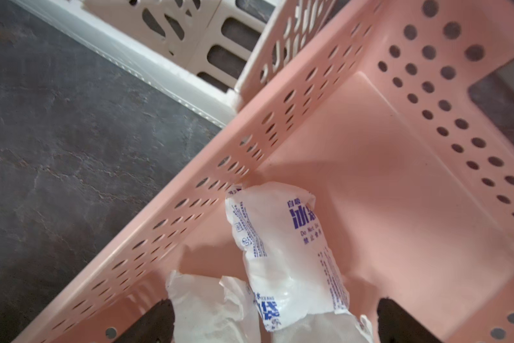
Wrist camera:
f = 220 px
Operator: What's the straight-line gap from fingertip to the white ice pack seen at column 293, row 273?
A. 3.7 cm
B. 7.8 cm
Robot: A.
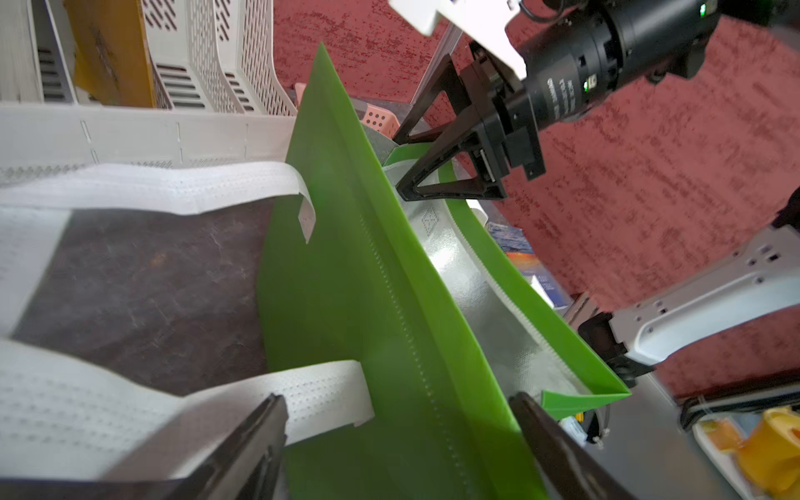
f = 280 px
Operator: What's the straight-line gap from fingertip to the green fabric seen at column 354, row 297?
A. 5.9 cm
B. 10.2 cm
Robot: A.
